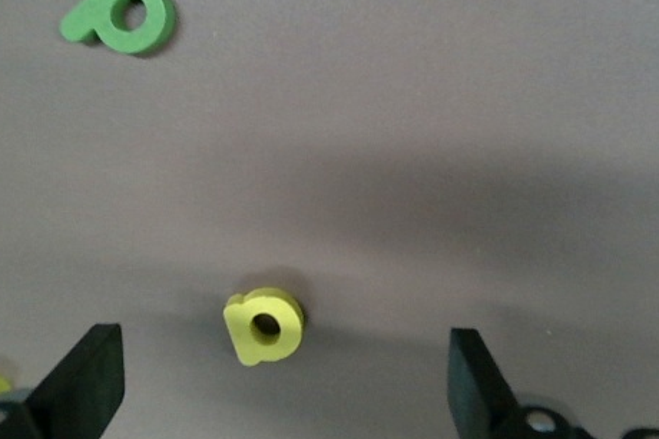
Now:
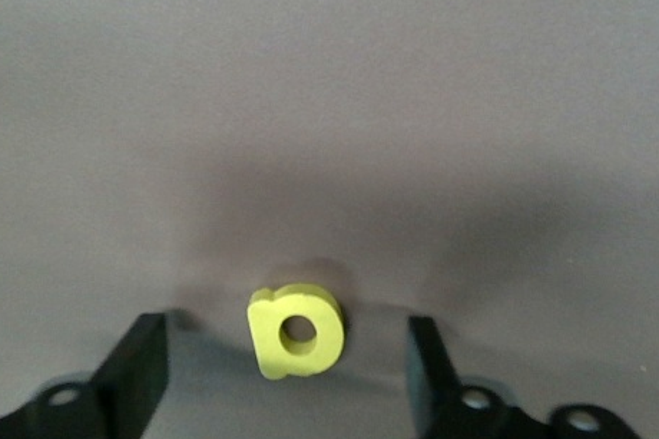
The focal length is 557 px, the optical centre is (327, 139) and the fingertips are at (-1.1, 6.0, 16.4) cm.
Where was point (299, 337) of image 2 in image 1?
[267, 330]
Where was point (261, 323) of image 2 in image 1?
[235, 322]
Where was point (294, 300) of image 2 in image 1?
[259, 302]
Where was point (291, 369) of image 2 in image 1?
[263, 356]
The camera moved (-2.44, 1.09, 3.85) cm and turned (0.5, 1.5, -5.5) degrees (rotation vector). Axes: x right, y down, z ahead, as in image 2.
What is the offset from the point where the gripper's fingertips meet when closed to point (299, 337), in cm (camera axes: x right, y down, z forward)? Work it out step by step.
Match in image 1: (267, 330)
Lens distortion: small
Corrected for the turn = (267, 330) rotated by (-0.5, -1.5, 5.5) degrees = (234, 329)
Shift in x = 234 - 299 = -65 px
Pixels from centre = 234 - 327 = -93 px
Depth = (focal length * move right - pixels from centre * move ahead) / shift = (557 * (-2.44) - (-93) * 3.85) / (-65) = (-1359.08 - (-358.05)) / (-65) = -1001.03 / (-65) = 15.4 cm
Right of the camera = (x - centre x) * depth / focal length = (299 - 327) * 15.4 / 557 = -0.8 cm
Down from the camera = (y - centre y) * depth / focal length = (337 - 139) * 15.4 / 557 = 5.5 cm
Offset = (right, down, depth) - fingertips = (-0.8, 5.5, 15.4) - (-1.1, 6.0, 16.4) = (0.3, -0.5, -1.0) cm
Between the fingers? yes
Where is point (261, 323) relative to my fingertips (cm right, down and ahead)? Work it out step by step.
Match in image 1: (235, 322)
Lens distortion: small
Corrected for the turn = (235, 322) rotated by (-0.5, -1.5, 5.5) degrees = (202, 318)
Shift in x = 202 - 261 = -59 px
Pixels from centre = 202 - 327 = -125 px
Depth = (focal length * move right - pixels from centre * move ahead) / shift = (557 * (-2.44) - (-125) * 3.85) / (-59) = (-1359.08 - (-481.25)) / (-59) = -877.83 / (-59) = 14.9 cm
Right of the camera = (x - centre x) * depth / focal length = (261 - 327) * 14.9 / 557 = -1.8 cm
Down from the camera = (y - centre y) * depth / focal length = (323 - 139) * 14.9 / 557 = 4.9 cm
Offset = (right, down, depth) - fingertips = (-1.8, 4.9, 14.9) - (-1.1, 6.0, 16.4) = (-0.7, -1.1, -1.5) cm
Between the fingers? maybe
